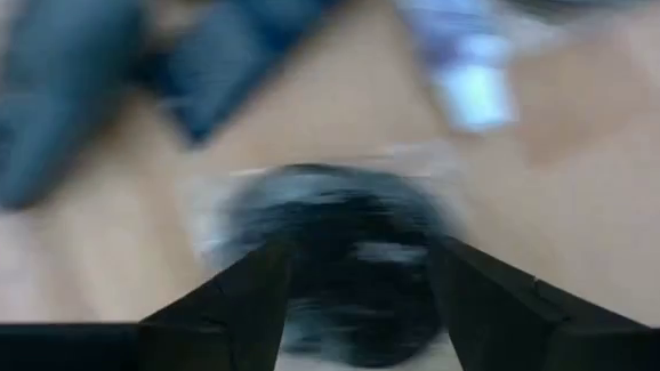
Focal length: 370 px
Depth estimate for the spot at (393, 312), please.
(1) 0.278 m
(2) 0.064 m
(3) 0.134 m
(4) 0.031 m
(3)
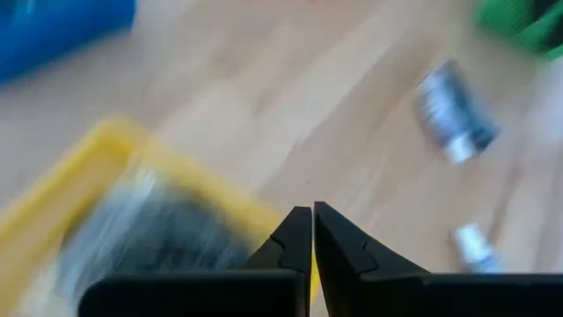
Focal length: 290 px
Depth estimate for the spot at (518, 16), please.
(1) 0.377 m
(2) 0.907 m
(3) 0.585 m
(1)
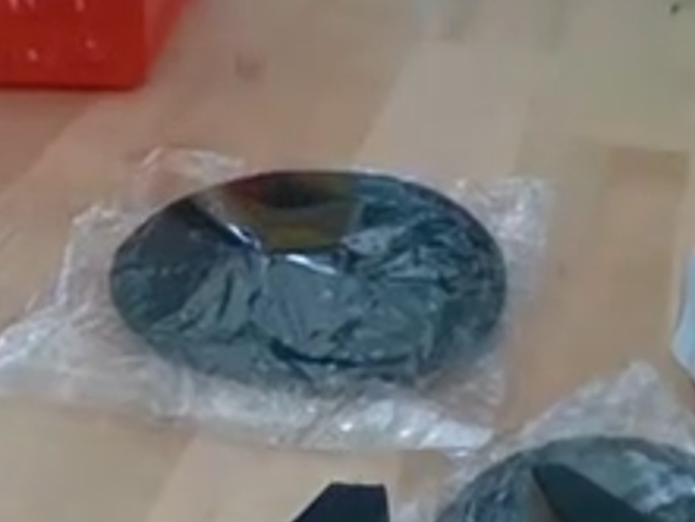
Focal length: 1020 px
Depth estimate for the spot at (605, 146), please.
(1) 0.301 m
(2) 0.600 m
(1)
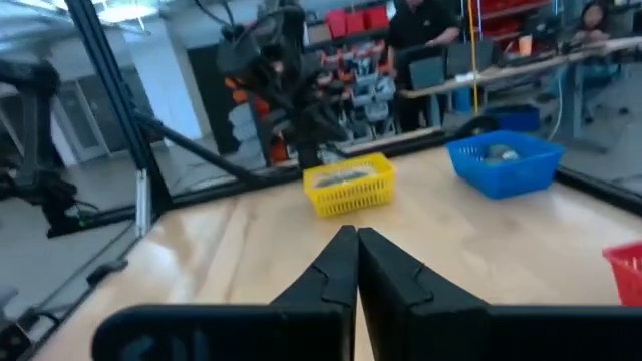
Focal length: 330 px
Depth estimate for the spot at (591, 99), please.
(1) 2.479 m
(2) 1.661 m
(1)
